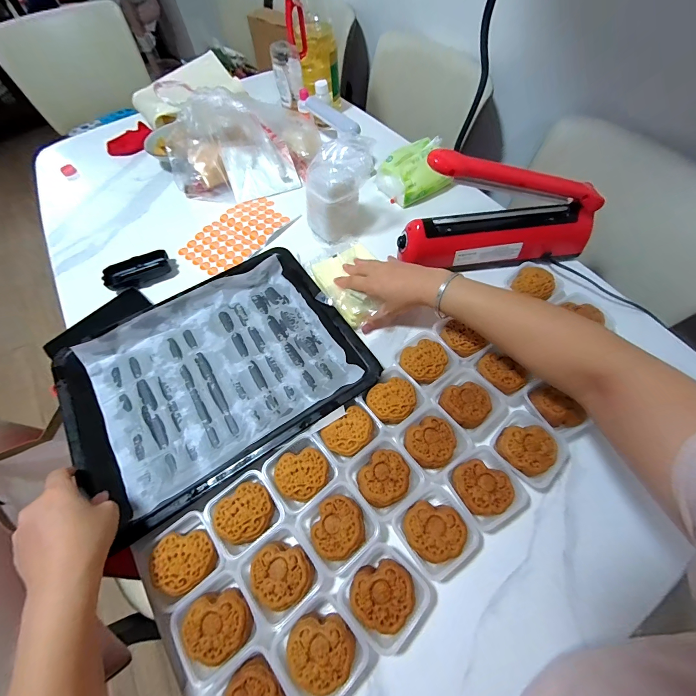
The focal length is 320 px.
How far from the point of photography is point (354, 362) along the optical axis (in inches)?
18.37

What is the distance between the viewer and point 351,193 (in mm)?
534

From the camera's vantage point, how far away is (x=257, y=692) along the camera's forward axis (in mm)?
298

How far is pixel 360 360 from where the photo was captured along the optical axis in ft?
1.515

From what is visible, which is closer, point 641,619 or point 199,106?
point 641,619

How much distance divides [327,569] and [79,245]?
747 millimetres

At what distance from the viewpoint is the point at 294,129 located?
0.656 metres

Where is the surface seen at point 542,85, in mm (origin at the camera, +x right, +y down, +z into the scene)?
(473, -638, 788)

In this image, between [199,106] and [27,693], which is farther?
[199,106]

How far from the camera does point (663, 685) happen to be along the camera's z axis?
0.206 metres

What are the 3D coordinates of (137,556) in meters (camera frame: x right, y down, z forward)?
(-0.245, 0.243, 0.379)

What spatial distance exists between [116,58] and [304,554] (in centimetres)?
170.6

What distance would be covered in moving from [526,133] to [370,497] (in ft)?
3.327

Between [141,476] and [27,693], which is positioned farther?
[141,476]

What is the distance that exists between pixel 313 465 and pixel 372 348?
0.653 ft

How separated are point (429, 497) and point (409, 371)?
6.25 inches

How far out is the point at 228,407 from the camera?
1.509 ft

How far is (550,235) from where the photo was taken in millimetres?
534

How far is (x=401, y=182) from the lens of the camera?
0.616 meters

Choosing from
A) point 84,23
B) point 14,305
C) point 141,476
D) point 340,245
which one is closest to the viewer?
point 141,476

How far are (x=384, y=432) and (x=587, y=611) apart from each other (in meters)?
0.275

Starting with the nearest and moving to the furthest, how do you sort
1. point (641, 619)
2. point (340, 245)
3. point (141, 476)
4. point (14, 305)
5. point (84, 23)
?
point (641, 619) → point (141, 476) → point (340, 245) → point (84, 23) → point (14, 305)

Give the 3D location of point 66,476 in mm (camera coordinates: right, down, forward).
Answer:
(-296, 135, 341)
